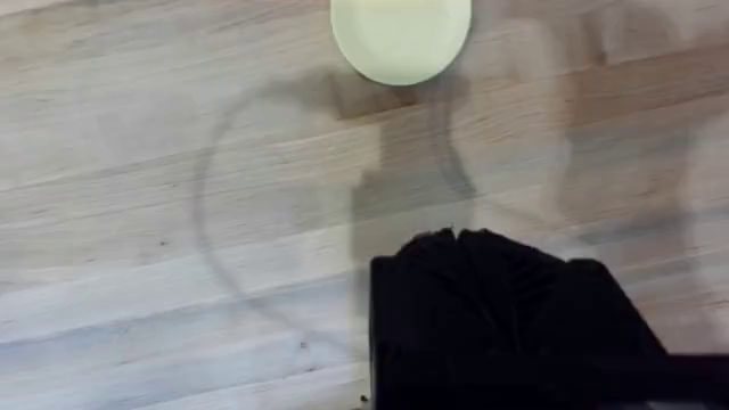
Q1. Guess how far the pale cream-yellow plate seen at (401, 33) is from the lens. No need to be exact. Tell me briefly.
A1. 35 cm or so.

Q2. How far apart are the spot at (115, 138) and the pale cream-yellow plate seen at (401, 33) in real space, point to point? No need to be exact. Tell me briefly.
A2. About 26 cm, straight-line.

Q3. Give me the depth of the spot at (435, 213). No need to be exact. Answer in a sentence.
A3. That's 38 cm.

Q4. Along the viewing direction, how far away is the spot at (212, 122)? No need to be exact. Answer in a sentence.
A4. The camera is 36 cm from the spot at (212, 122).

Q5. is the spot at (677, 224) closer than 20 cm to the camera
Reply YES or NO.
A5. NO

Q6. Tell me the distance between the spot at (677, 224) and the spot at (111, 335). No need to be exact. Tell me briefly.
A6. Approximately 54 cm.

